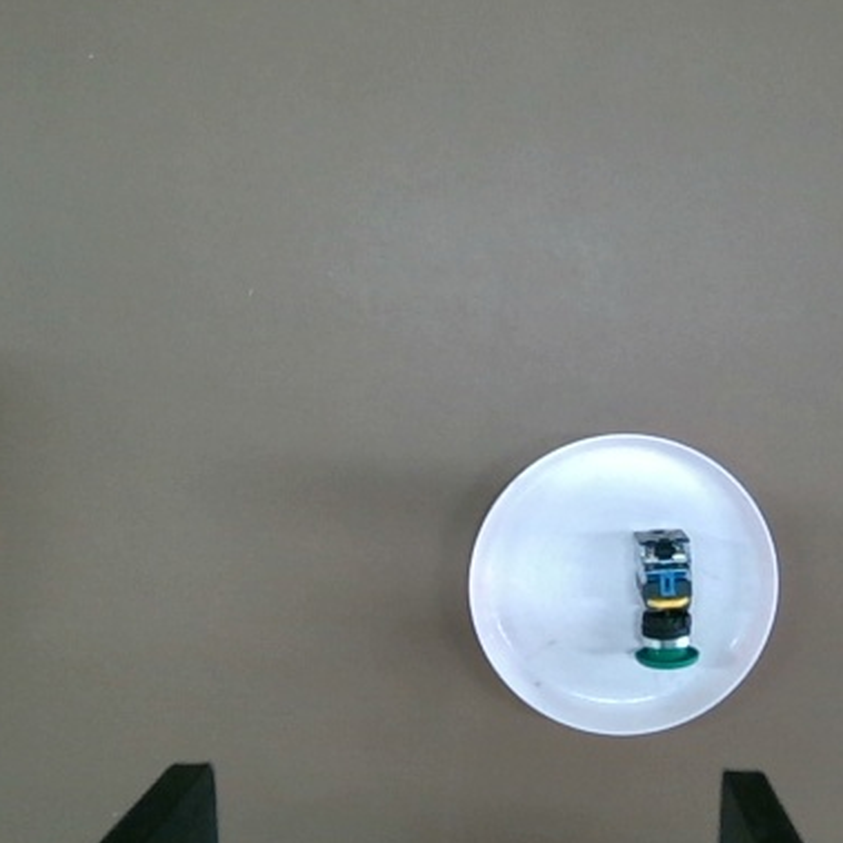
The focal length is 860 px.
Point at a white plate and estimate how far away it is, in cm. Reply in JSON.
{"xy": [554, 597], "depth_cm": 53.3}
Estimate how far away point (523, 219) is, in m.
0.51
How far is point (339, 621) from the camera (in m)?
0.54
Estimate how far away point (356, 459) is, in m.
0.53
